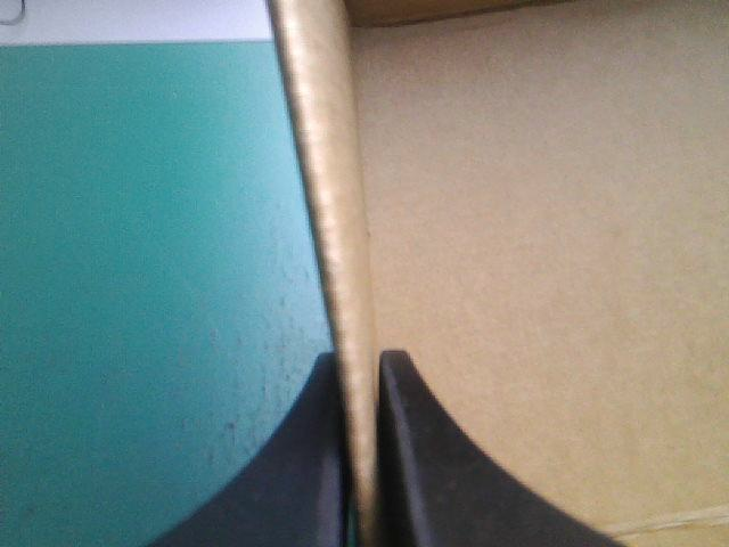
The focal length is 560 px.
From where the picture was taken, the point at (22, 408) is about 326 millimetres away.
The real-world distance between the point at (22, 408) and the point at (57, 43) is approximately 296 millimetres.
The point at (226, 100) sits 441 millimetres from the camera.
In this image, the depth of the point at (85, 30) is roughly 469 millimetres.
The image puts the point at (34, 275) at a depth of 365 millimetres.
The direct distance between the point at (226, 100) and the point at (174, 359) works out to 207 millimetres.
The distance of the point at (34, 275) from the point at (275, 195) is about 162 millimetres.
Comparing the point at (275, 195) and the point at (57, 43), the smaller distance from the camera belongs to the point at (275, 195).
